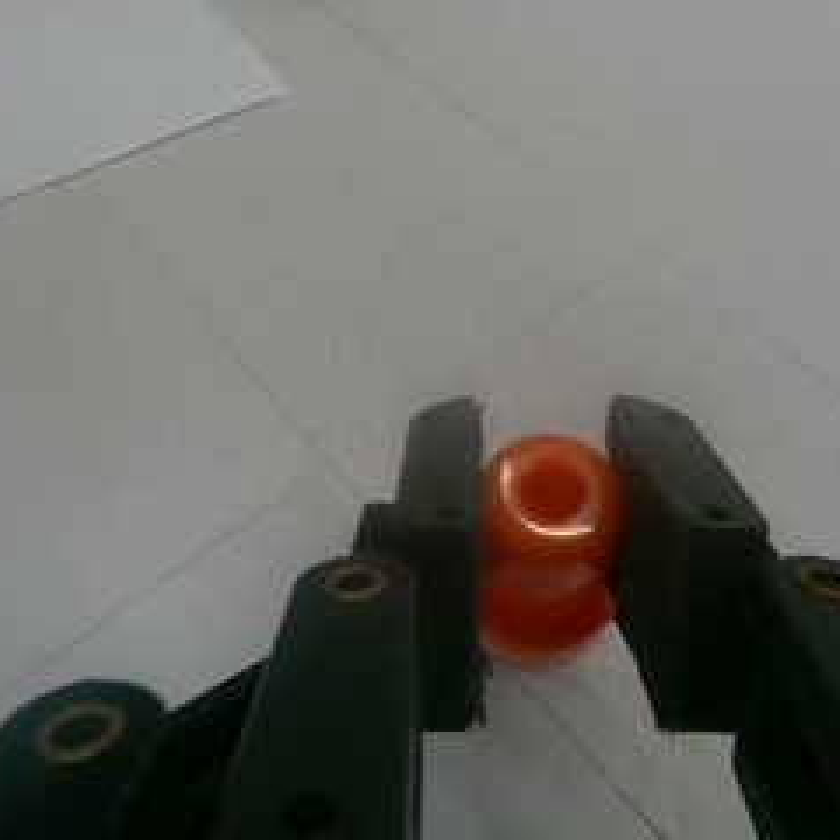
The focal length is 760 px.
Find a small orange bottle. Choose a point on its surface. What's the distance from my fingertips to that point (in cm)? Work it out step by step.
Where the fingertips would meet: at (537, 477), depth ≈ 11.2 cm
Small orange bottle: at (554, 491), depth ≈ 9.7 cm
Forward = object depth - fingertip depth = 9.7 - 11.2 = -1.5 cm
Right of the fingertips ≈ 0.1 cm
Down from the fingertips ≈ 0.1 cm
Distance = sqrt(forward^2 + right^2 + down^2) = sqrt((-1.5)^2 + 0.1^2 + 0.1^2) = 1.5 cm
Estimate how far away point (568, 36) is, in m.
0.226
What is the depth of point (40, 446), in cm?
14.4
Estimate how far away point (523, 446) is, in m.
0.098
